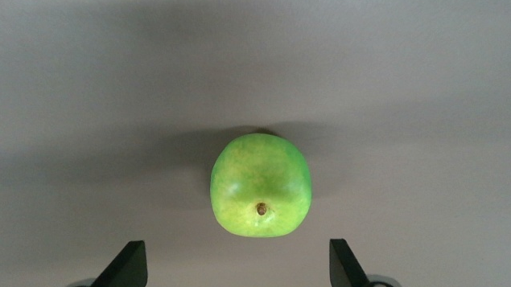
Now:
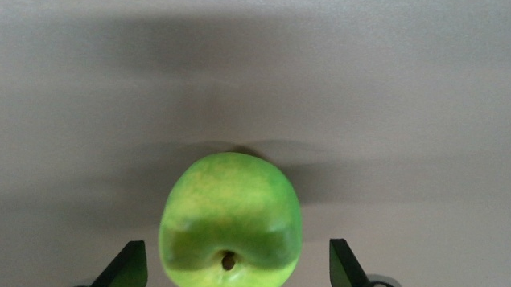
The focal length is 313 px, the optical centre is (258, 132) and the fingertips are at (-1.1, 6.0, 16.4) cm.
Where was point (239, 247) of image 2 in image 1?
[269, 197]
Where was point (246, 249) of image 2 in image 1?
[274, 199]
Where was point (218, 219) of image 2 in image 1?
[254, 179]
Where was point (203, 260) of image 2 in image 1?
[245, 209]
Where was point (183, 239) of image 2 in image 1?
[231, 195]
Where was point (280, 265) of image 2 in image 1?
[298, 209]
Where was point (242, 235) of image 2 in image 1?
[271, 189]
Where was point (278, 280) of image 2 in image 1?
[297, 219]
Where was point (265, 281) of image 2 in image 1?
[288, 221]
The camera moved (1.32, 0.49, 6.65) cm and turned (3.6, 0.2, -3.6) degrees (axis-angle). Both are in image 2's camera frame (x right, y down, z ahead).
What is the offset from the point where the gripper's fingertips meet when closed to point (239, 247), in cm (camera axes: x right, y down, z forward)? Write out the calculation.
In image 1: (269, 197)
Lens distortion: small
Without the rotation = (269, 197) rotated by (-3.6, -0.2, 3.6) degrees = (263, 218)
Shift in y = 218 − 247 = -29 px
Pixels from centre = 218 − 132 = 86 px
Depth = (focal length × move down − pixels from centre × move ahead) ÷ shift = (313 × 0.49 − 86 × 6.65) ÷ (-29) = (153.37 − 571.9) ÷ (-29) = -418.53 ÷ (-29) = 14.4 cm
Right of the camera = (x − centre x) × depth ÷ focal length = (239 − 258) × 14.4 ÷ 313 = -0.9 cm
Down from the camera = (y − centre y) × depth ÷ focal length = (247 − 132) × 14.4 ÷ 313 = 5.3 cm
Offset = (right, down, depth) − fingertips = (-0.9, 5.3, 14.4) − (-1.1, 6.0, 16.4) = (0.2, -0.7, -2.0) cm
Between the fingers? yes
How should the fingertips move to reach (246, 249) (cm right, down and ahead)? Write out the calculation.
In image 1: (274, 199)
Lens distortion: small
Without the rotation = (274, 199) rotated by (-3.6, -0.2, 3.6) degrees = (268, 221)
Shift in y = 221 − 249 = -28 px
Pixels from centre = 221 − 132 = 89 px
Depth = (focal length × move down − pixels from centre × move ahead) ÷ shift = (313 × 0.49 − 89 × 6.65) ÷ (-28) = (153.37 − 591.85) ÷ (-28) = -438.48 ÷ (-28) = 15.7 cm
Right of the camera = (x − centre x) × depth ÷ focal length = (246 − 258) × 15.7 ÷ 313 = -0.6 cm
Down from the camera = (y − centre y) × depth ÷ focal length = (249 − 132) × 15.7 ÷ 313 = 5.9 cm
Offset = (right, down, depth) − fingertips = (-0.6, 5.9, 15.7) − (-1.1, 6.0, 16.4) = (0.5, -0.1, -0.7) cm
Between the fingers? yes
